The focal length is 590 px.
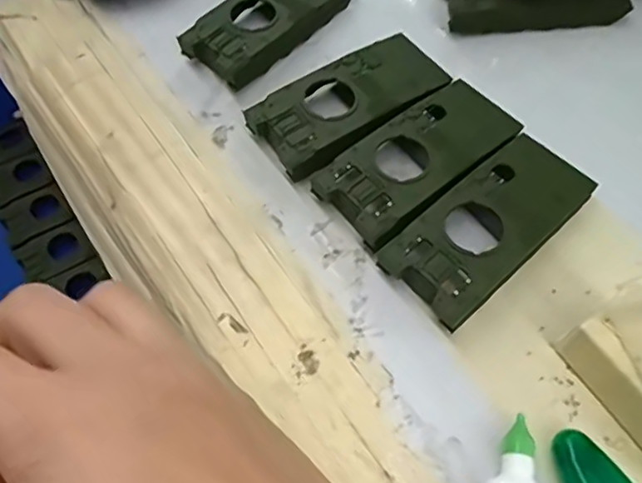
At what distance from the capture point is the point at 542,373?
0.253 meters

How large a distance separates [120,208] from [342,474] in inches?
6.57

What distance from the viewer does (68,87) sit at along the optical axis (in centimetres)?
33.6

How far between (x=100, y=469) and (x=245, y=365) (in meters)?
0.143

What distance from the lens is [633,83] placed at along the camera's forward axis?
0.329 m

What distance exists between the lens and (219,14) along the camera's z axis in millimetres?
344

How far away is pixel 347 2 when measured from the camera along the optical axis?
362 millimetres

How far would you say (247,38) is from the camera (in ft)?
1.086

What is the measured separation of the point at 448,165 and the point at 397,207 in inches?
1.38

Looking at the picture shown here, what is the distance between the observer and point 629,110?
0.322 m

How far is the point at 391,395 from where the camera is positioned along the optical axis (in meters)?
0.252

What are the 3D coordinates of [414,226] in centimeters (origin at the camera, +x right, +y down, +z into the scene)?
(4.2, -0.7, 26.9)

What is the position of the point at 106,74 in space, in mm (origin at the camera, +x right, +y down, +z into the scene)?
(-124, -96, 342)

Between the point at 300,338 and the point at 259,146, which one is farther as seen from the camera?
the point at 259,146

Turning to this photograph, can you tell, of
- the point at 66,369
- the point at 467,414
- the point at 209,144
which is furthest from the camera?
the point at 209,144

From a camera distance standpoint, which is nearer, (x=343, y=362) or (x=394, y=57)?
(x=343, y=362)

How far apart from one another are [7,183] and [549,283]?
49.1 centimetres

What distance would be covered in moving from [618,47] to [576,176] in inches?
4.30

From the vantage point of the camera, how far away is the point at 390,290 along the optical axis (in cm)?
27.5

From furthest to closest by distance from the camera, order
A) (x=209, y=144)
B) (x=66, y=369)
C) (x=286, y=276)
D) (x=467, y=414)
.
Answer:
(x=209, y=144)
(x=286, y=276)
(x=467, y=414)
(x=66, y=369)

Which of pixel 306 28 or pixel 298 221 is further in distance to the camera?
pixel 306 28

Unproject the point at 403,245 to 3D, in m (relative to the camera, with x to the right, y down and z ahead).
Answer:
(0.037, 0.002, 0.263)
